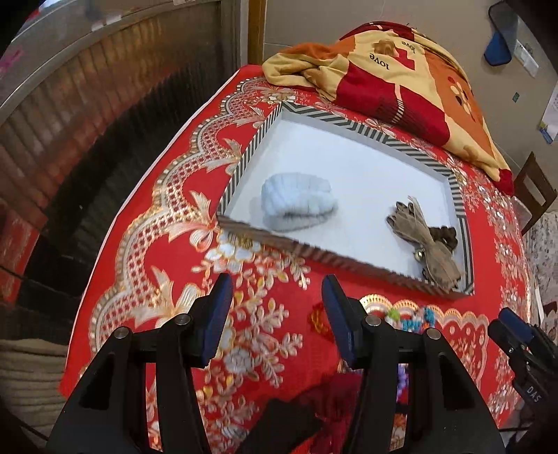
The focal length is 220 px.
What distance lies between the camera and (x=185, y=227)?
0.751 feet

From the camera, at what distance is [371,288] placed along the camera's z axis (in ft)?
0.704

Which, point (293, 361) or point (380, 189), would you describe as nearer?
point (293, 361)

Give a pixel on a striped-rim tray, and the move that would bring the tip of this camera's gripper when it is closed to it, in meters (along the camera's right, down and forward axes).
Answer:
(244, 164), offset (-0.036, -0.109, 0.110)

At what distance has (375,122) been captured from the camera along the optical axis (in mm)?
364

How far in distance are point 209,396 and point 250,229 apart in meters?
0.171

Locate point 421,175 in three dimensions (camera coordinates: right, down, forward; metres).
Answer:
(0.255, -0.094, 0.306)

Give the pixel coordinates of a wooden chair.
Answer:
[534, 189]

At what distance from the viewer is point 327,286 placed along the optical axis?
0.110 meters

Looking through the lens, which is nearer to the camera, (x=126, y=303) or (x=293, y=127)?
(x=126, y=303)

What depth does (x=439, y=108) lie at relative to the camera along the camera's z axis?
1.111 feet

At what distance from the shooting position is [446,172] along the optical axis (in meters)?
0.289

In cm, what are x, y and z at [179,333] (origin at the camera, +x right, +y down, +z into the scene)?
(-3.6, 3.9, 6.8)

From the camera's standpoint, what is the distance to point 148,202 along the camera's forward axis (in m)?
0.239

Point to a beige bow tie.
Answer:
[425,241]

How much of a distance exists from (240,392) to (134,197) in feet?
0.863

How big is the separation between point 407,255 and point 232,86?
455 millimetres

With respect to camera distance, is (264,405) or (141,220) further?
(141,220)

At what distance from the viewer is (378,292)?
21.3cm

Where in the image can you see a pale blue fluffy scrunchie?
(296, 203)

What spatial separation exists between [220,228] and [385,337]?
0.655 feet
